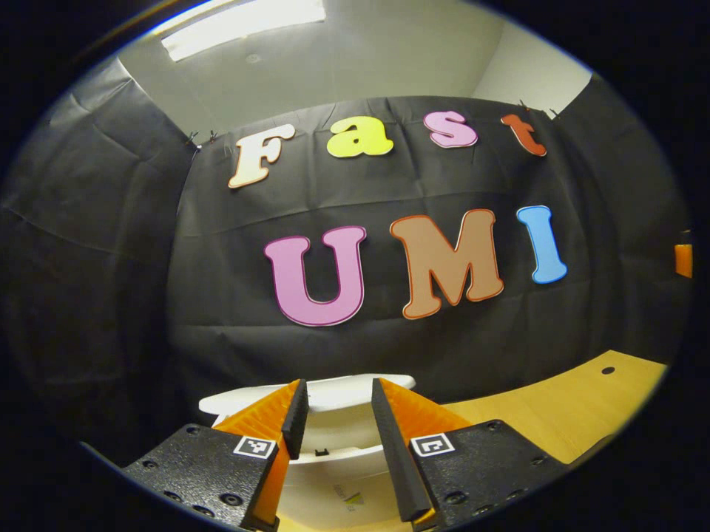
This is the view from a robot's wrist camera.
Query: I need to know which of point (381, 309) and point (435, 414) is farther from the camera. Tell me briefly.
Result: Point (381, 309) lies farther out.
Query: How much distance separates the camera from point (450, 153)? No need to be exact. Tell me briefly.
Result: I'd estimate 64 centimetres.
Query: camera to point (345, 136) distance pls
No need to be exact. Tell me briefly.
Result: Roughly 71 centimetres from the viewpoint.
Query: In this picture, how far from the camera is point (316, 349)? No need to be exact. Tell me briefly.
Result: Estimated at 62 centimetres.
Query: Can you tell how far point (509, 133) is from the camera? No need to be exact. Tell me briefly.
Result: The depth is 58 centimetres.
